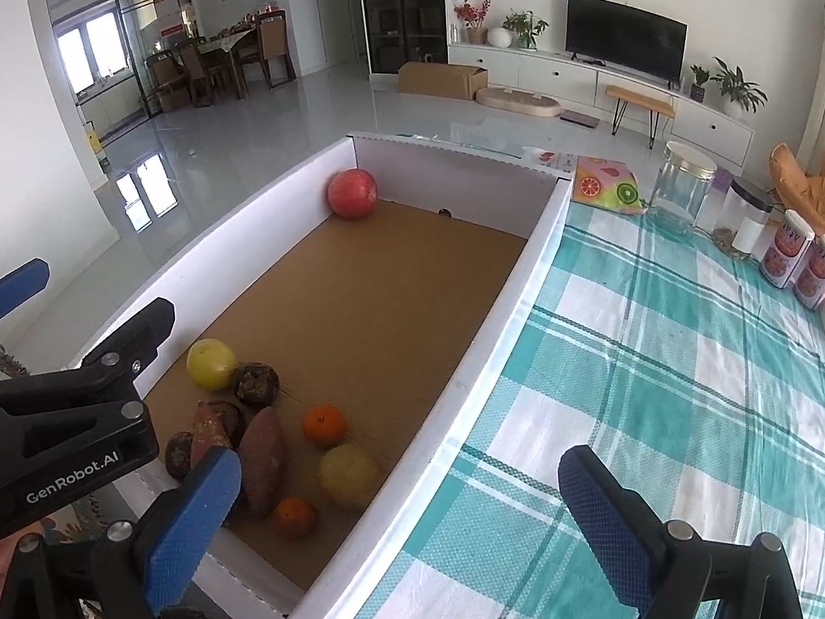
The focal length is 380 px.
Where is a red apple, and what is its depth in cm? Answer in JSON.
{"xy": [352, 194], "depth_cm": 45.9}
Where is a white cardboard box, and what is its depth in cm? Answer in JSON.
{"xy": [515, 310], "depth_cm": 25.7}
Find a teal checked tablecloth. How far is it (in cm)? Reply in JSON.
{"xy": [670, 408], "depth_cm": 29.4}
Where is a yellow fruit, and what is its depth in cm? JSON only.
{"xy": [212, 365], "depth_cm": 31.6}
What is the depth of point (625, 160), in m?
1.706
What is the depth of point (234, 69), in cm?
297.3
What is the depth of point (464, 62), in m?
2.375
